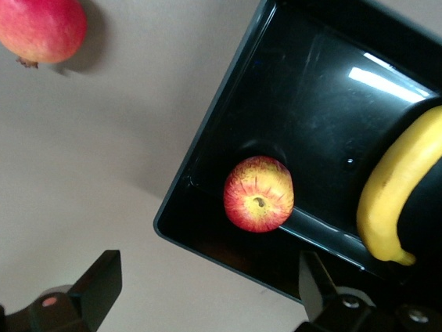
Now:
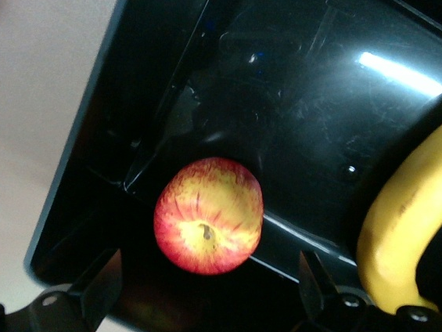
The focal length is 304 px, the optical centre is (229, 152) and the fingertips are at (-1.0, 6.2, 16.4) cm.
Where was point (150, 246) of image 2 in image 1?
[215, 218]
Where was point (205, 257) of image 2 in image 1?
[259, 219]
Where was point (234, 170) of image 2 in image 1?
[274, 163]
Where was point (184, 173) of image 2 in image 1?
[242, 166]
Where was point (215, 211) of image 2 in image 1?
[267, 187]
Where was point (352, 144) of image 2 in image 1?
[350, 144]
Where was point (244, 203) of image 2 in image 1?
[284, 182]
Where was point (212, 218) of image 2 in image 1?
[265, 192]
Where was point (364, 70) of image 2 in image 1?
[354, 95]
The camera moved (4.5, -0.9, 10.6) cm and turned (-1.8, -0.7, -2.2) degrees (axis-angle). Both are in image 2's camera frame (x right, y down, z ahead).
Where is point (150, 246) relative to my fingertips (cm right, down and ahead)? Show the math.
Same point in image 1: (215, 218)
Lens distortion: small
Without the rotation = (215, 218) rotated by (1.8, 0.7, 2.2) degrees = (216, 208)
Shift in x = 216 − 150 = 66 px
Pixels from centre = 216 − 229 = -13 px
Depth = (focal length × move right − pixels from centre × move ahead) ÷ shift = (304 × 4.5 − (-13) × 10.6) ÷ 66 = (1368 − (-137.8)) ÷ 66 = 1505.8 ÷ 66 = 22.8 cm
Right of the camera = (x − centre x) × depth ÷ focal length = (150 − 229) × 22.8 ÷ 304 = -5.9 cm
Down from the camera = (y − centre y) × depth ÷ focal length = (246 − 152) × 22.8 ÷ 304 = 7.1 cm
Offset = (right, down, depth) − fingertips = (-5.9, 7.1, 22.8) − (-1.0, 6.2, 16.4) = (-4.9, 0.9, 6.4) cm
Between the fingers? no
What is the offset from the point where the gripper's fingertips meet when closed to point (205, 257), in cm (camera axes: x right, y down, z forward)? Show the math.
Same point in image 1: (259, 219)
Lens distortion: small
Without the rotation = (259, 219) rotated by (1.8, 0.7, 2.2) degrees = (260, 210)
Shift in x = 260 − 205 = 55 px
Pixels from centre = 260 − 229 = 31 px
Depth = (focal length × move right − pixels from centre × move ahead) ÷ shift = (304 × 4.5 − 31 × 10.6) ÷ 55 = (1368 − 328.6) ÷ 55 = 1039.4 ÷ 55 = 18.9 cm
Right of the camera = (x − centre x) × depth ÷ focal length = (205 − 229) × 18.9 ÷ 304 = -1.5 cm
Down from the camera = (y − centre y) × depth ÷ focal length = (257 − 152) × 18.9 ÷ 304 = 6.5 cm
Offset = (right, down, depth) − fingertips = (-1.5, 6.5, 18.9) − (-1.0, 6.2, 16.4) = (-0.5, 0.3, 2.5) cm
Between the fingers? no
